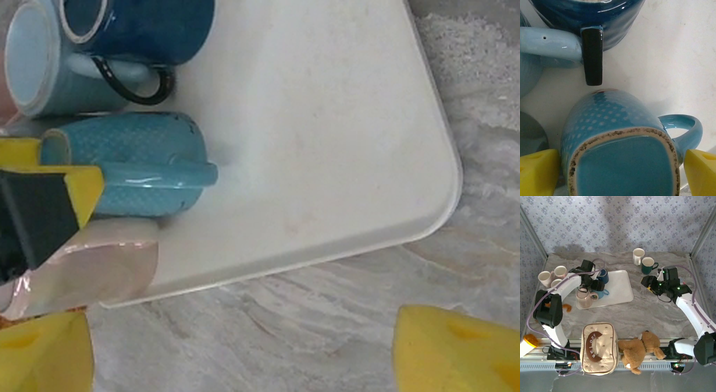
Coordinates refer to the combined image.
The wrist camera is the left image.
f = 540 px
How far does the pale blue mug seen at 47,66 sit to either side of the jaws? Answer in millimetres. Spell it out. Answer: left: one hundred forty-six millimetres
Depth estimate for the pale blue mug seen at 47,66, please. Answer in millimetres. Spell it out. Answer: four hundred twenty millimetres
